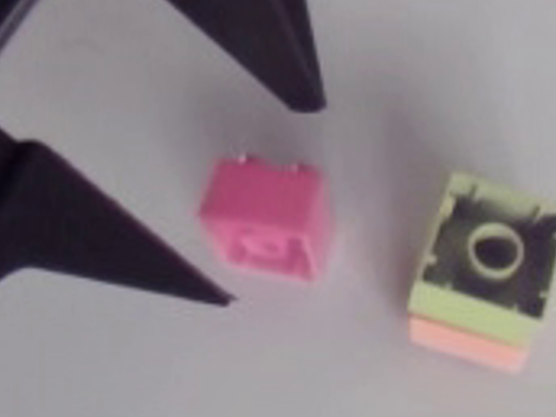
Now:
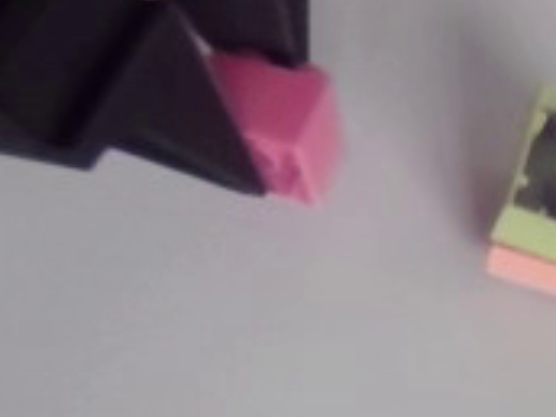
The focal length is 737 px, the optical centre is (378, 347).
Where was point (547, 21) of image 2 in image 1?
[473, 107]
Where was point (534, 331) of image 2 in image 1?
[454, 393]
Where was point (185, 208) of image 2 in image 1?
hidden
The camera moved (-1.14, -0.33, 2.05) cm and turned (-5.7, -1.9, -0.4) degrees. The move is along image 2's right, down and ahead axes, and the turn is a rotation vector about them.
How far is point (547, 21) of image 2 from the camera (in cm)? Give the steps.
Match in image 1: (473, 107)
Lens distortion: too large to triangulate
Depth ≈ 20.4 cm
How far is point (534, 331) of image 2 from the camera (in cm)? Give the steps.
Match in image 1: (454, 393)
Lens distortion: small
With the camera's turn undone = (454, 393) rotated by (5.7, 1.9, 0.4) degrees = (479, 320)
Disparity in x = 479 - 534 = -55 px
Pixels from centre = 479 - 378 = 101 px
Depth = (focal length × move right - pixels from centre × move ahead) / disparity = (737 × (-1.14) - 101 × 2.05) / (-55) = (-840.18 - 207.05) / (-55) = -1047.23 / (-55) = 19.0 cm
